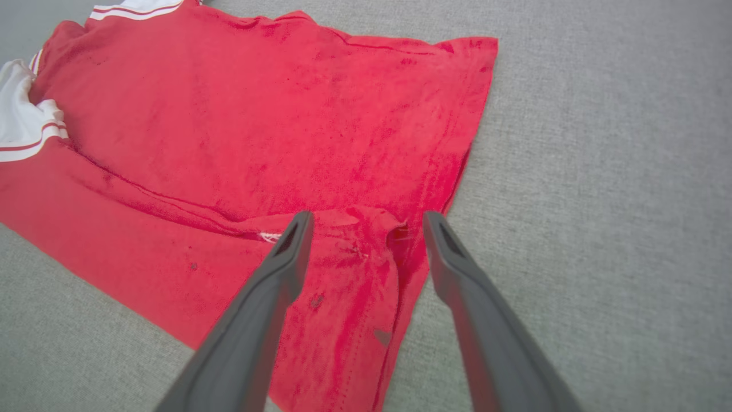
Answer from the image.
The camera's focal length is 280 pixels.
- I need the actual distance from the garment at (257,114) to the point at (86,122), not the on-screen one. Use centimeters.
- 16.3cm.
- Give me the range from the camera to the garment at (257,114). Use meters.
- 0.197m.
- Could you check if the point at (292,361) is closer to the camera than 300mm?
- Yep.
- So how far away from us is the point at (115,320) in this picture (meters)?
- 0.162m.
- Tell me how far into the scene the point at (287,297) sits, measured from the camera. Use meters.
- 0.080m.
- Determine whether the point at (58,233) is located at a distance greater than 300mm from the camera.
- Nope.
